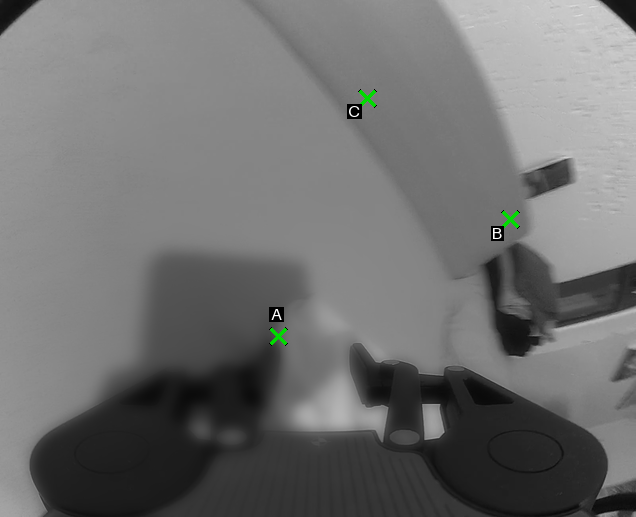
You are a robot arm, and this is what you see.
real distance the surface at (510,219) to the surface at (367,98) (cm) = 39.0
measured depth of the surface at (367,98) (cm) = 37.8
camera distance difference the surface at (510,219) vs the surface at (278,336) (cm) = 35.0
